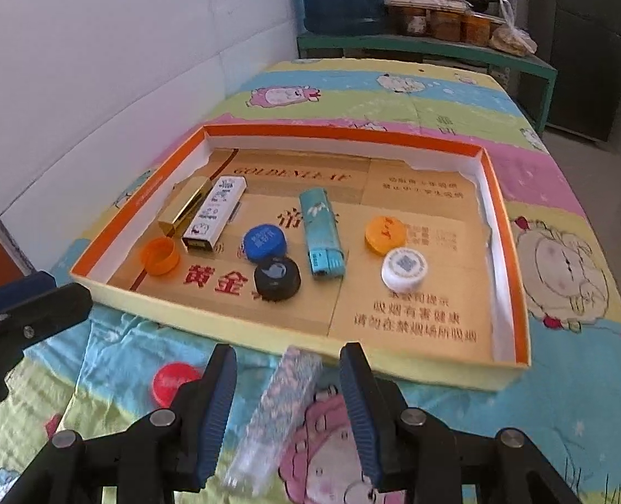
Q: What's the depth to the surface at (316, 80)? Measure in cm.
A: 55.1 centimeters
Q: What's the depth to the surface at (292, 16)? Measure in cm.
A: 82.0 centimeters
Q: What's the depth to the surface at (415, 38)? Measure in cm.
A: 84.8 centimeters
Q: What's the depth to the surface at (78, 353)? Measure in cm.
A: 19.2 centimeters
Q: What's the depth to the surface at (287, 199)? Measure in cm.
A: 28.5 centimeters
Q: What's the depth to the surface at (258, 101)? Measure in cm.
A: 48.5 centimeters
